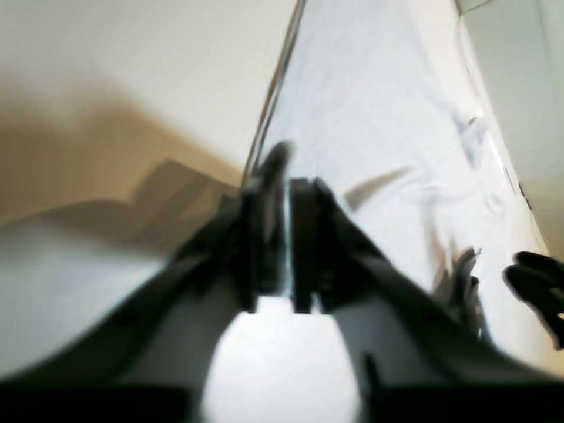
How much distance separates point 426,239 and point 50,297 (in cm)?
33.6

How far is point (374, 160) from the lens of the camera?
29.2 cm

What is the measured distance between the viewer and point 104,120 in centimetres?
14.5

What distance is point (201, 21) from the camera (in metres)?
0.18

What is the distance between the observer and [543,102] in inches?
21.70

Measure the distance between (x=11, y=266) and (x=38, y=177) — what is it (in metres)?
0.04

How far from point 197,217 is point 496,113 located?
64.6 cm

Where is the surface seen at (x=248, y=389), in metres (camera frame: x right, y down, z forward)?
(-0.019, 0.102, 0.181)

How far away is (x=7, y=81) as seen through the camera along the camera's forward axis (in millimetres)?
122

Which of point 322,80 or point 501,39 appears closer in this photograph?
point 322,80

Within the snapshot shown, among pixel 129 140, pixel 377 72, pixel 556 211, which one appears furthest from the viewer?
pixel 556 211

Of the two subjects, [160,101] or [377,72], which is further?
[377,72]

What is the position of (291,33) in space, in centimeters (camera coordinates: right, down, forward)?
(0.7, -12.9, 23.3)

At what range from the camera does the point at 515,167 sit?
677mm

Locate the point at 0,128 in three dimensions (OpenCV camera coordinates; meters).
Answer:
(-0.106, -0.031, 0.120)

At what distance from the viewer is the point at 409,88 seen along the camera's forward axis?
35.5cm

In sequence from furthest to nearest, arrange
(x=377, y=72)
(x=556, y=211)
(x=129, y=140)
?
(x=556, y=211)
(x=377, y=72)
(x=129, y=140)

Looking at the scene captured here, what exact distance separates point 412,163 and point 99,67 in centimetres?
29.8

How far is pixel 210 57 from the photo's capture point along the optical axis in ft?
0.60

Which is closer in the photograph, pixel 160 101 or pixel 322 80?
pixel 160 101

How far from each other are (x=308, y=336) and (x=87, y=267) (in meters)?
0.14

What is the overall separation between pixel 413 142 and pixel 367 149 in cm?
9.5

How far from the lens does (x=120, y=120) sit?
0.15 meters
